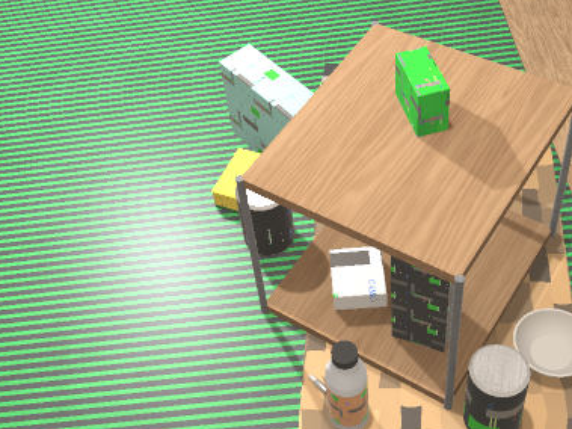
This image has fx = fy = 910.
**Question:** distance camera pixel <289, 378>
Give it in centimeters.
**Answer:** Roughly 118.4 centimetres.

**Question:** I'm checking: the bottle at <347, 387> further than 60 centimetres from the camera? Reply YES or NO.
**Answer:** YES.

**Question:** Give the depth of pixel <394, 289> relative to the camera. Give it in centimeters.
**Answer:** Roughly 110.7 centimetres.

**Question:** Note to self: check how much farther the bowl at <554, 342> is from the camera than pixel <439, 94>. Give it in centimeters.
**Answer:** Roughly 16.8 centimetres.

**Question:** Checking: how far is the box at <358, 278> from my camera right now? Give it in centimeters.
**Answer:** Roughly 121.6 centimetres.

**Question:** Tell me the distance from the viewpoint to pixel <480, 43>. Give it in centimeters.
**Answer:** Roughly 155.3 centimetres.

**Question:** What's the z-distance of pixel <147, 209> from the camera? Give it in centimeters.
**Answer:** Roughly 138.6 centimetres.

